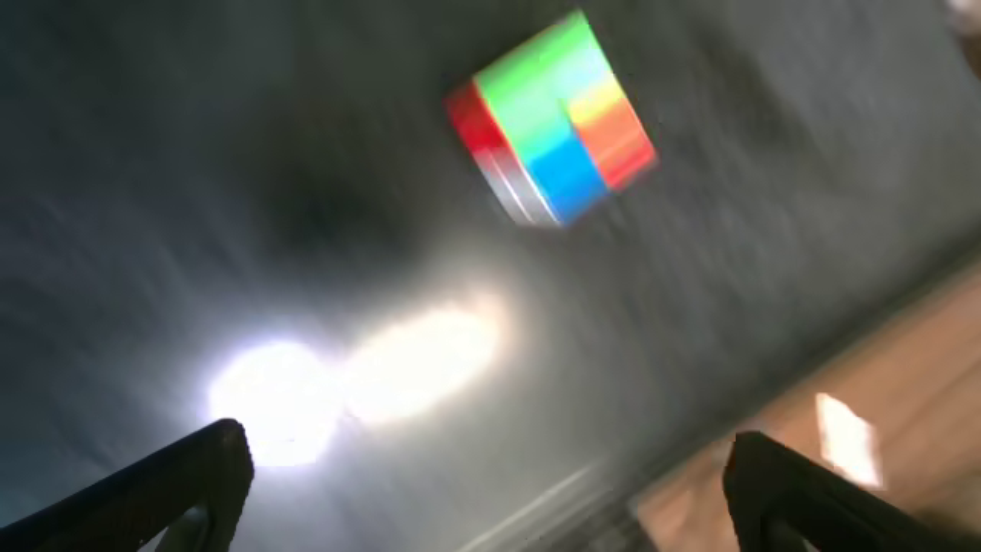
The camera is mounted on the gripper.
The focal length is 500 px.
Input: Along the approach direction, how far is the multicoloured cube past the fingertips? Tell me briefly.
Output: 0.118 m from the fingertips.
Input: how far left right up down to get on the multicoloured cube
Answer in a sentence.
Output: 0.022 m to the right and 0.038 m up should do it.
